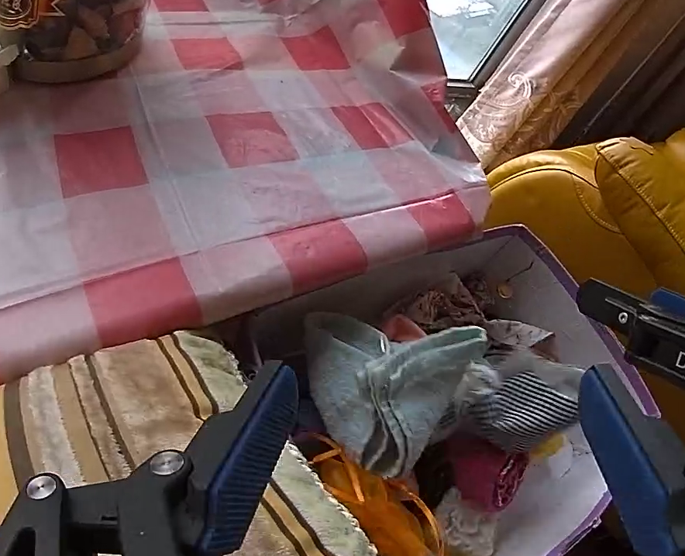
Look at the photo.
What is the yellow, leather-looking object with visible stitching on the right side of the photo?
It looks like a yellow sofa or padded seat.
Give me the depth of the surface at 340,149.
Around 0.359 meters.
Guess how far the light blue towel located at 398,390 is from the lens.
Around 0.291 meters.
camera to the spot located at 522,406 longer than camera to the surface at 528,56? (yes/no)
No.
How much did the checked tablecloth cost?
Can't tell from the photo.
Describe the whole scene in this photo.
A gripper with blue pads reaches toward an open box full of crumpled cloths beside a table with a red and white checked cover. A striped plush item lies at the lower left, and a yellow leather-looking seat is on the right. A window and a shiny patterned curtain are in the background.
